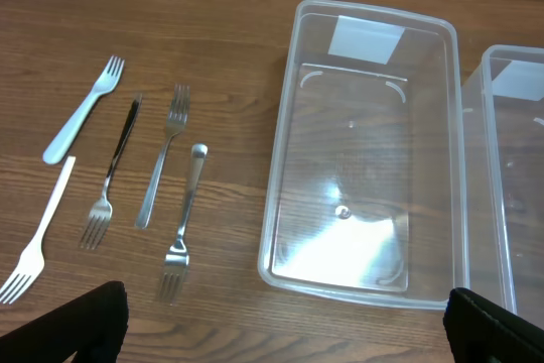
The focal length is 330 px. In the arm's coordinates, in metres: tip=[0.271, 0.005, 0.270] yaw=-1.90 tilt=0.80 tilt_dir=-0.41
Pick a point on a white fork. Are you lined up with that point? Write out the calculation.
White fork: pixel (104, 86)
Going straight down, the gripper lands at: (265, 297)
Offset right in the picture ≈ -0.216 m
Offset up in the picture ≈ 0.255 m
Picture right, in the arm's axes = (cos(yaw), sin(yaw)) = (cos(-1.90), sin(-1.90)) = (-0.323, -0.946)
Picture up, in the arm's axes = (-sin(yaw), cos(yaw)) = (0.946, -0.323)
Move = offset right × picture right + offset up × picture up = -0.216 × (-0.323, -0.946) + 0.255 × (0.946, -0.323) = (0.311, 0.122) m
Goal = tip + move = (0.271, 0.005) + (0.311, 0.122) = (0.582, 0.127) m
Distance to move = √(0.311² + 0.122²) = 0.334 m
Lined up (within 0.02 m)? 0.334 ≥ 0.02, so no
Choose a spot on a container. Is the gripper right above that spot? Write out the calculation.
Container: pixel (364, 228)
Going straight down, the gripper lands at: (265, 297)
Offset right in the picture ≈ 0.115 m
Offset up in the picture ≈ 0.078 m
Picture right, in the arm's axes = (cos(yaw), sin(yaw)) = (cos(-1.90), sin(-1.90)) = (-0.323, -0.946)
Picture up, in the arm's axes = (-sin(yaw), cos(yaw)) = (0.946, -0.323)
Move = offset right × picture right + offset up × picture up = 0.115 × (-0.323, -0.946) + 0.078 × (0.946, -0.323) = (0.037, -0.134) m
Goal = tip + move = (0.271, 0.005) + (0.037, -0.134) = (0.308, -0.129) m
Distance to move = √(0.037² + (-0.134)²) = 0.139 m
Lined up (within 0.02 m)? 0.139 ≥ 0.02, so no
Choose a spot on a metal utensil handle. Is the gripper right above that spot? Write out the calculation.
Metal utensil handle: pixel (198, 150)
Going straight down, the gripper lands at: (265, 297)
Offset right in the picture ≈ -0.088 m
Offset up in the picture ≈ 0.171 m
Picture right, in the arm's axes = (cos(yaw), sin(yaw)) = (cos(-1.90), sin(-1.90)) = (-0.323, -0.946)
Picture up, in the arm's axes = (-sin(yaw), cos(yaw)) = (0.946, -0.323)
Move = offset right × picture right + offset up × picture up = -0.088 × (-0.323, -0.946) + 0.171 × (0.946, -0.323) = (0.190, 0.028) m
Goal = tip + move = (0.271, 0.005) + (0.190, 0.028) = (0.461, 0.033) m
Distance to move = √(0.190² + 0.028²) = 0.192 m
Lined up (within 0.02 m)? 0.192 ≥ 0.02, so no
